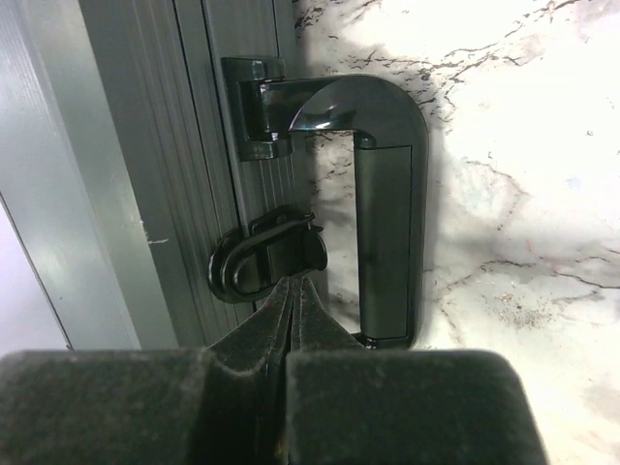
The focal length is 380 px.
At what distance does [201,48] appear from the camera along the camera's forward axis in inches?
4.89

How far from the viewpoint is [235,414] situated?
5.0 cm

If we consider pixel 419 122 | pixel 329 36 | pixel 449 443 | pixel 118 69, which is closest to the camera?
pixel 449 443

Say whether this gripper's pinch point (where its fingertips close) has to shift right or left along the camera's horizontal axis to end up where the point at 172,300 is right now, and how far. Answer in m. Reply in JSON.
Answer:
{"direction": "left", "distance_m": 0.046}

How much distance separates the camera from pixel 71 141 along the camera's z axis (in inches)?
4.71

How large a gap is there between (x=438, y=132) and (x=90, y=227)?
13.6 cm

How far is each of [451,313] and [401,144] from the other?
0.082 metres

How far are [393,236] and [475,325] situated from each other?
0.057 meters

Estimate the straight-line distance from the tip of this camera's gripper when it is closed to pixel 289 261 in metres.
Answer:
0.019

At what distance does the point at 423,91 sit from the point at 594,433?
14.9 cm

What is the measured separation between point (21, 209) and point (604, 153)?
275mm

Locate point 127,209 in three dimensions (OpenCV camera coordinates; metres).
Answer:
(-0.061, -0.008, 0.123)

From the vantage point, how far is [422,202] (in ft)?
0.488

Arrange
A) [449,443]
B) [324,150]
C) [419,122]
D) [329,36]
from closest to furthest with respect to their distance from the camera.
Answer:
1. [449,443]
2. [419,122]
3. [329,36]
4. [324,150]

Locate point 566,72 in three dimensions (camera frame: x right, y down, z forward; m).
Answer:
(0.075, -0.048, 0.111)

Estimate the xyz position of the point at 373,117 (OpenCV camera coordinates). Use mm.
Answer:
(21, -41, 132)

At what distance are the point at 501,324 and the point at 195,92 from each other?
148 mm

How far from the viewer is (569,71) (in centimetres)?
11.0

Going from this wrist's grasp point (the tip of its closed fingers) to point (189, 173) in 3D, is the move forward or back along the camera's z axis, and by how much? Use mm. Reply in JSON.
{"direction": "back", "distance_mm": 18}

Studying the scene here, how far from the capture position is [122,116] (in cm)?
11.1

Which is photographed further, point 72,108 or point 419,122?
point 419,122

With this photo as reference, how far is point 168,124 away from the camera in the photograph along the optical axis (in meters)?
0.122

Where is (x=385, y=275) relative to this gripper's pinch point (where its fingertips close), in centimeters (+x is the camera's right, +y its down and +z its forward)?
(3.6, -0.3, 0.9)

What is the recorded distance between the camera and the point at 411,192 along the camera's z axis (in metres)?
0.144

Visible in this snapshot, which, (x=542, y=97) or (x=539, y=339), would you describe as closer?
(x=542, y=97)

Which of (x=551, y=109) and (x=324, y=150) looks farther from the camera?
(x=324, y=150)

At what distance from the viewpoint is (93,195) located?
12.5cm
